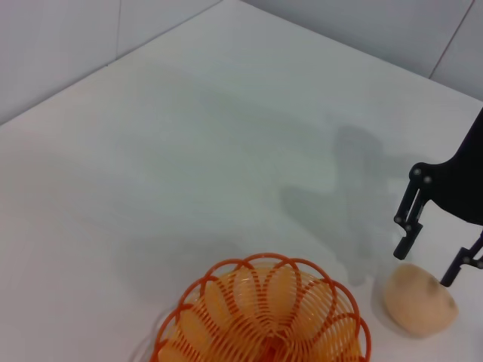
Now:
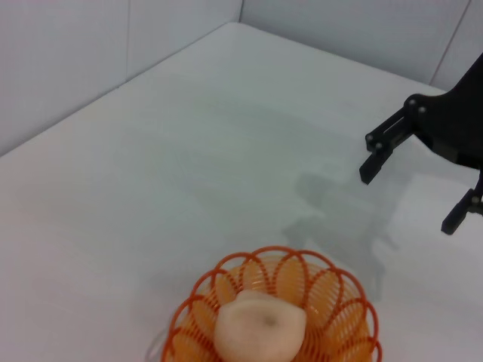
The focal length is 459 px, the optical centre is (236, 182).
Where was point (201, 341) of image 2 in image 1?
[188, 352]
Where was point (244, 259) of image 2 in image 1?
[235, 265]
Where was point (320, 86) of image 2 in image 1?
[319, 74]
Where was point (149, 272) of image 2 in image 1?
[135, 271]
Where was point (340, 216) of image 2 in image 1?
[334, 217]
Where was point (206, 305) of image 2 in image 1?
[194, 314]
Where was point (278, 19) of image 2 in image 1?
out of view
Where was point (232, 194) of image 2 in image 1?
[224, 189]
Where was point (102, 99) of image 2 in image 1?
[91, 77]
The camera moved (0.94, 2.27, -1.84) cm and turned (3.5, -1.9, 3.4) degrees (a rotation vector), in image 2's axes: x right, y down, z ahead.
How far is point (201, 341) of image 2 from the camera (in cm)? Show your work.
Match in image 1: (188, 352)
Lens distortion: small
With the camera's turn undone = (188, 352) rotated by (-3.5, 1.9, -3.4) degrees = (214, 386)
Parallax in y = 386 - 341 = 45 px
Pixels from centre = 386 - 182 = 204 px
Depth = (focal length * move down - pixels from centre * move ahead) / parallax = (459 * 2.27 - 204 * (-1.84)) / 45 = (1041.93 - (-375.36)) / 45 = 1417.29 / 45 = 31.5 cm
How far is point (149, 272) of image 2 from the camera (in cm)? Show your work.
Match in image 1: (135, 271)
Lens distortion: small
With the camera's turn undone = (135, 271) rotated by (-3.5, 1.9, -3.4) degrees = (156, 305)
Parallax in y = 305 - 272 = 33 px
Pixels from centre = 305 - 182 = 123 px
Depth = (focal length * move down - pixels from centre * move ahead) / parallax = (459 * 2.27 - 123 * (-1.84)) / 33 = (1041.93 - (-226.32)) / 33 = 1268.25 / 33 = 38.4 cm
